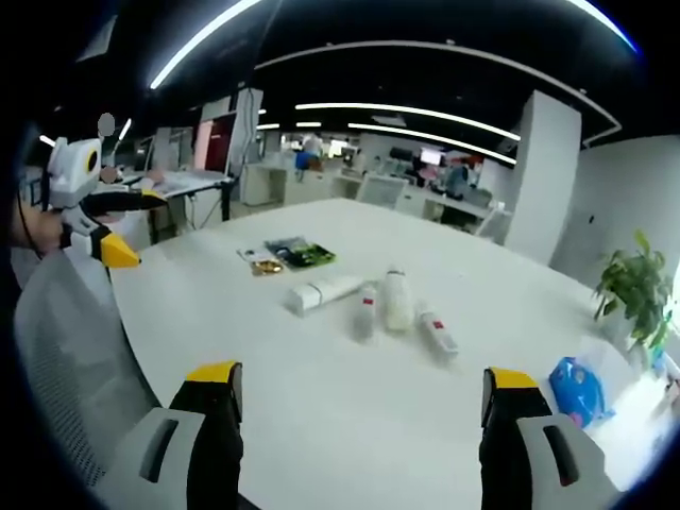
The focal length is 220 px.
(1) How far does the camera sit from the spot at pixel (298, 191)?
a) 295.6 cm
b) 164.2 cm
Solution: a)
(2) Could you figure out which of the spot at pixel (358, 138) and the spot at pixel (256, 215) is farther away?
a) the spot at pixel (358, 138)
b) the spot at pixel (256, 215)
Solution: a)
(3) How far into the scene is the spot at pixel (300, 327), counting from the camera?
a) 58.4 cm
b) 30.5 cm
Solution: b)
